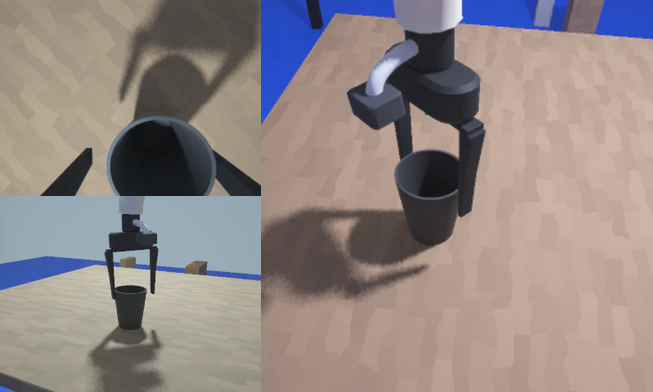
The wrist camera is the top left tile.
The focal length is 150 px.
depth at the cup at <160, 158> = 19.5 cm
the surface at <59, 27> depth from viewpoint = 21.7 cm
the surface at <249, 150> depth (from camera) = 21.0 cm
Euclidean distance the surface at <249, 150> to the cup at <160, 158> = 12.4 cm
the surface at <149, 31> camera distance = 20.7 cm
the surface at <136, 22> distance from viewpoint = 20.8 cm
